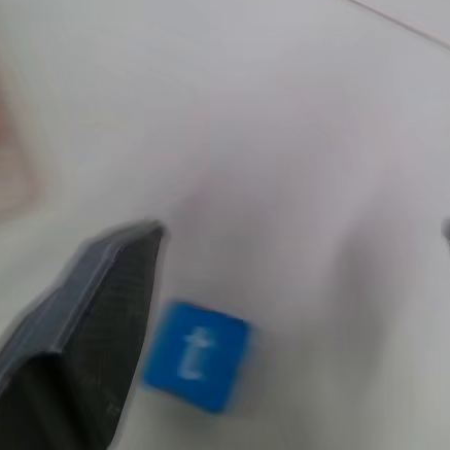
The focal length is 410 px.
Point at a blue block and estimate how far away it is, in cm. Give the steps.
Position in the image: (197, 354)
Opposite edges: (181, 397), (212, 310)
Span in the image = sqrt((212 - 181)**2 + (397 - 310)**2) = 92 px
Real span ~ 2.7 cm
Depth = focal length * real span / span in the image = 410 * 2.7 / 92 = 12.0 cm
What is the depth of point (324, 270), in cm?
15.7
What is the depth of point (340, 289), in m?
0.153
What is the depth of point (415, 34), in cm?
23.5
